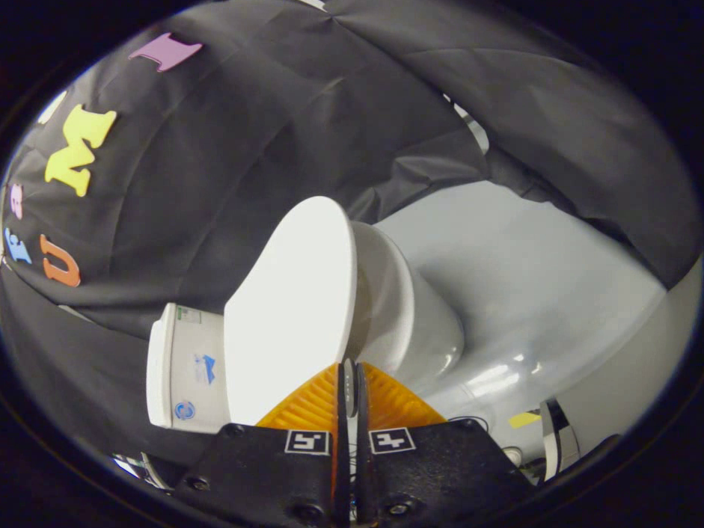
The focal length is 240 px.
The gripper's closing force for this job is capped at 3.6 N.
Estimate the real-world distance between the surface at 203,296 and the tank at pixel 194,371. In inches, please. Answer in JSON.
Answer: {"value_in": 33.5}
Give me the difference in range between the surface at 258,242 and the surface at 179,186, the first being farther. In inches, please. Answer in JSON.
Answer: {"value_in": 14.3}
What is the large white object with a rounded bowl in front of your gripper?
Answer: It is a toilet.
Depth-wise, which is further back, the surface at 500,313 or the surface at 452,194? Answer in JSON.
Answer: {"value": "surface at 452,194"}
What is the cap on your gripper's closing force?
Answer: The closing force is capped at 3.6 N.
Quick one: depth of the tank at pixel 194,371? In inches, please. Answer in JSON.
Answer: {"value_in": 15.4}
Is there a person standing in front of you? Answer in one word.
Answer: No
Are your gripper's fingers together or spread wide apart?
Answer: Close together
